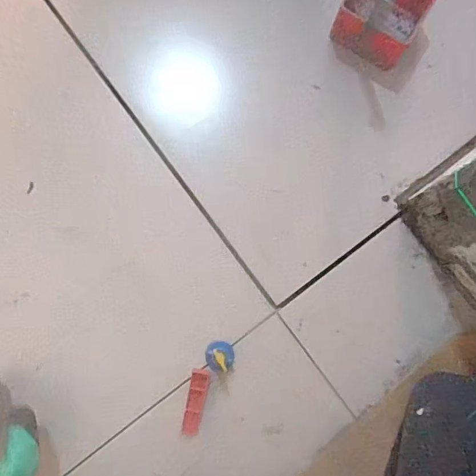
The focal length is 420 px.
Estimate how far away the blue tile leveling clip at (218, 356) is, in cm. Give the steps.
Opposite edges: (220, 340), (220, 372)
Physical span ≈ 3.6 cm
Apparent span = 372 - 340 = 32 px
Distance = focal length * physical span / apparent span = 420 * 3.6 / 32 = 47.2 cm
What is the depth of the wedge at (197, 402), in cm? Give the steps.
Opposite edges: (202, 368), (189, 436)
Physical span ≈ 7.9 cm
Apparent span = sqrt((202 - 189)^2 + (436 - 368)^2) = 69 px
Distance = focal length * physical span / apparent span = 420 * 7.9 / 69 = 48.1 cm
